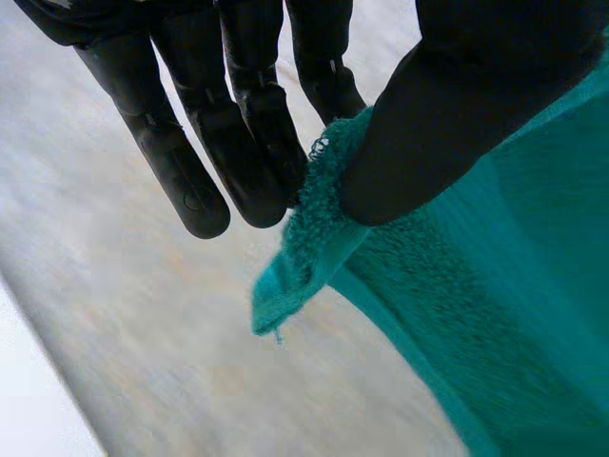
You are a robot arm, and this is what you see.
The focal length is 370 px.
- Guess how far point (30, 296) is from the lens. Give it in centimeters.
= 57.2
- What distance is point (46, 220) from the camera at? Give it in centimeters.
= 61.1
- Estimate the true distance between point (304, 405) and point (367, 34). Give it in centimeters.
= 59.5
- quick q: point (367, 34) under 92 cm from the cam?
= yep
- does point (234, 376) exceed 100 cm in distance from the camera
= nope
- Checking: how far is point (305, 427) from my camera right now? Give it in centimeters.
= 46.4
